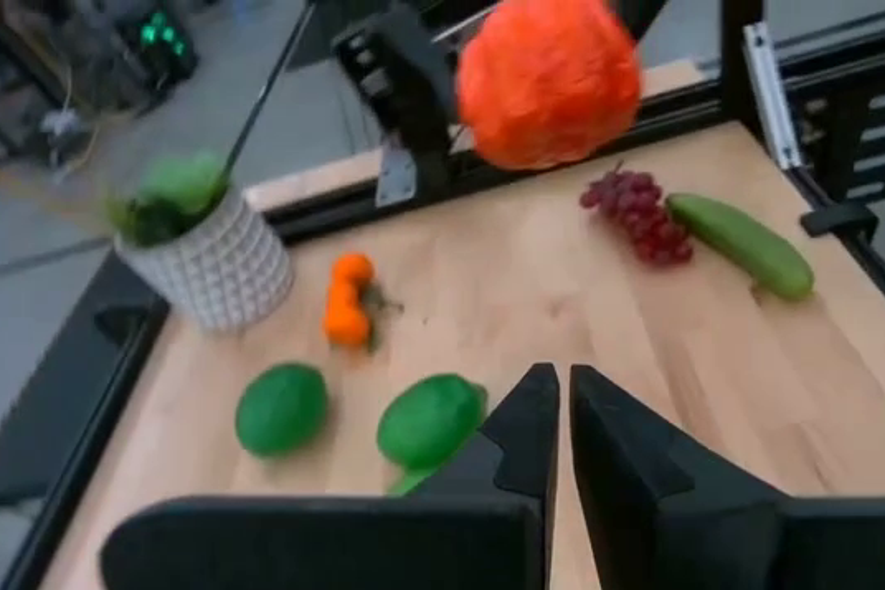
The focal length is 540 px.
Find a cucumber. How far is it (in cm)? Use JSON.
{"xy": [728, 230], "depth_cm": 46.9}
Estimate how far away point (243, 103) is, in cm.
358.4
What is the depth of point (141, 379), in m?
0.588
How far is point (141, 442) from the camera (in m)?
0.524
